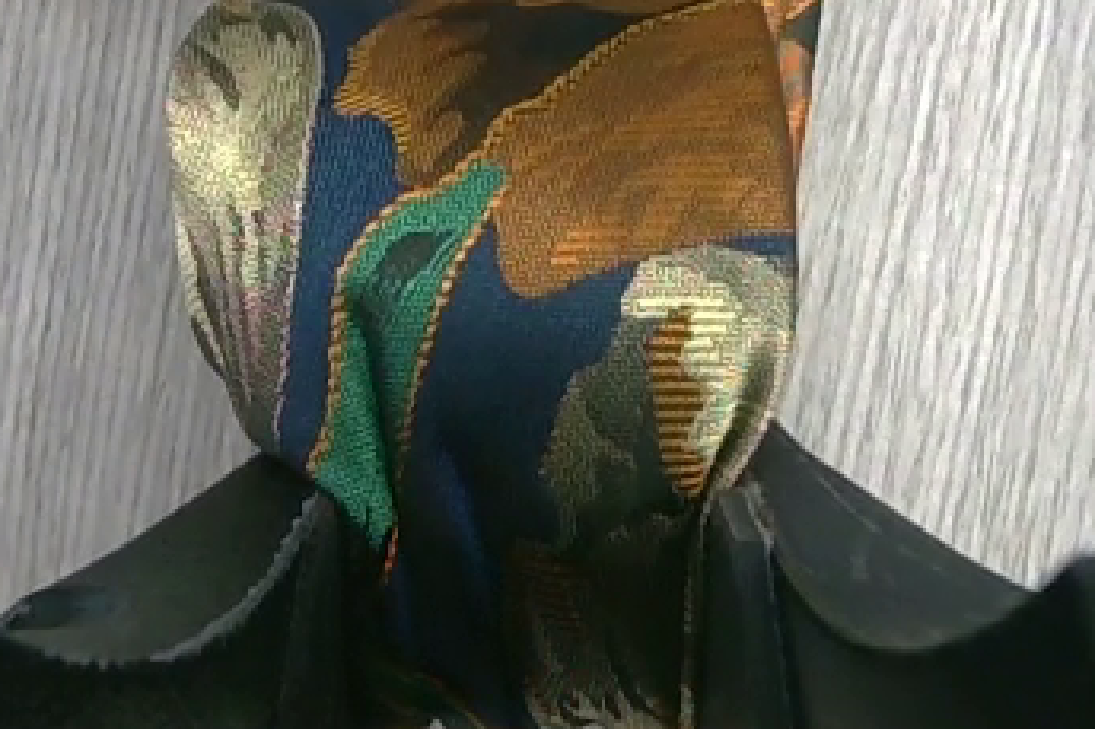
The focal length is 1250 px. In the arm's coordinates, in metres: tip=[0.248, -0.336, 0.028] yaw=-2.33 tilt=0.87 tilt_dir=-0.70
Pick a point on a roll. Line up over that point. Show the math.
Roll: at (510, 259)
Going straight down, the gripper lands at: (544, 370)
Offset right in the picture ≈ 0.001 m
Offset up in the picture ≈ 0.016 m
Picture right, in the arm's axes = (cos(yaw), sin(yaw)) = (cos(-2.33), sin(-2.33)) = (-0.688, -0.725)
Picture up, in the arm's axes = (-sin(yaw), cos(yaw)) = (0.725, -0.688)
Move = offset right × picture right + offset up × picture up = 0.001 × (-0.688, -0.725) + 0.016 × (0.725, -0.688) = (0.011, -0.012) m
Goal = tip + move = (0.248, -0.336) + (0.011, -0.012) = (0.259, -0.348) m
Distance to move = √(0.011² + (-0.012)²) = 0.016 m
Lined up already (within 0.02 m)? 0.016 < 0.02, so yes
